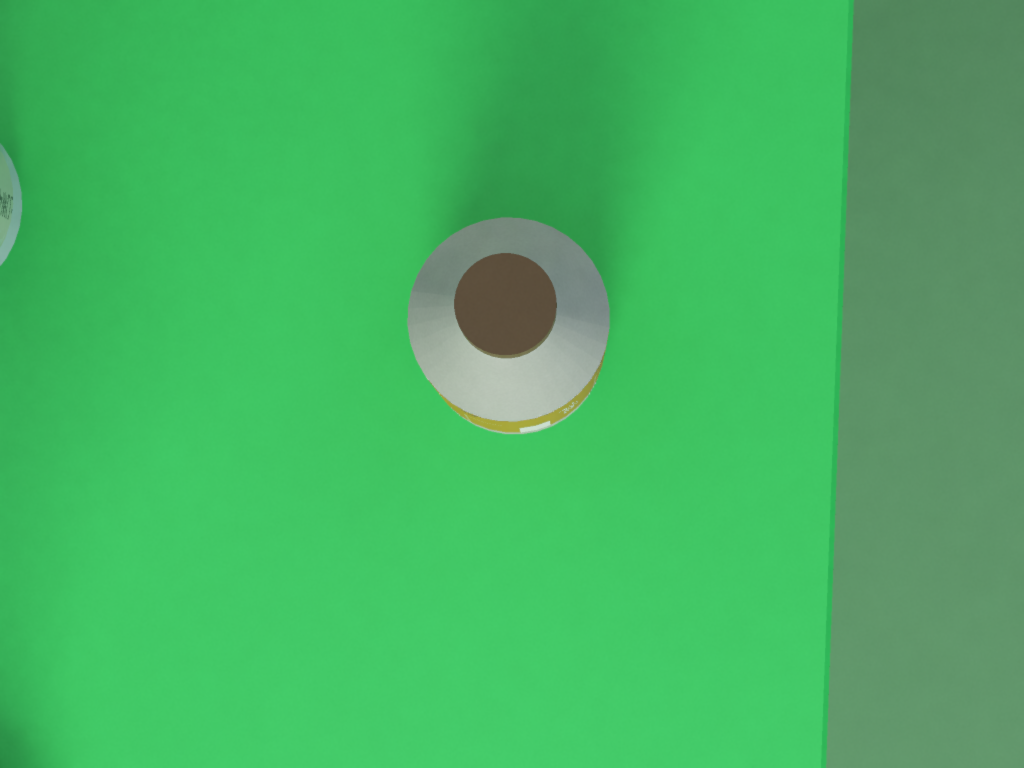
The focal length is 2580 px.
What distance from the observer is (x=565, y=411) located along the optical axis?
849mm

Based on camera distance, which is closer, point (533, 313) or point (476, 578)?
point (533, 313)

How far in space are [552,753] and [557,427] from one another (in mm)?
113

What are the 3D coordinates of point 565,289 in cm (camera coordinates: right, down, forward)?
(1.6, -2.8, 77.8)

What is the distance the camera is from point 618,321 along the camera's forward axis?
90.0 cm

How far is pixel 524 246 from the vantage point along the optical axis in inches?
30.78

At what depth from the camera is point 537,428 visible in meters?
0.876

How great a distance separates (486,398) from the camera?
0.788m

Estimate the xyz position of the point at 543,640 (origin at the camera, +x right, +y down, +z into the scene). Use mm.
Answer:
(11, 89, 893)

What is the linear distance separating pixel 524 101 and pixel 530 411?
0.510 ft

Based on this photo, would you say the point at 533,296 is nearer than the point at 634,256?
Yes

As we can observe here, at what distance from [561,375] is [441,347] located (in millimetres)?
38

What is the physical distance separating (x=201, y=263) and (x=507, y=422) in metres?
0.149

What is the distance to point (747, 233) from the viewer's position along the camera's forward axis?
2.955 ft

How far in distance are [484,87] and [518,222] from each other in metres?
0.123

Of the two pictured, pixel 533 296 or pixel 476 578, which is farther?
pixel 476 578

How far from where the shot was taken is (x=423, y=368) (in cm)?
79.6

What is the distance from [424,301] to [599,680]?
173 mm

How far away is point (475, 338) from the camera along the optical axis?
752 millimetres

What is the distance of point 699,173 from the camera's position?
902 millimetres

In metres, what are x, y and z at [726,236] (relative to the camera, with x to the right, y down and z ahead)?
(0.075, -0.052, 0.901)
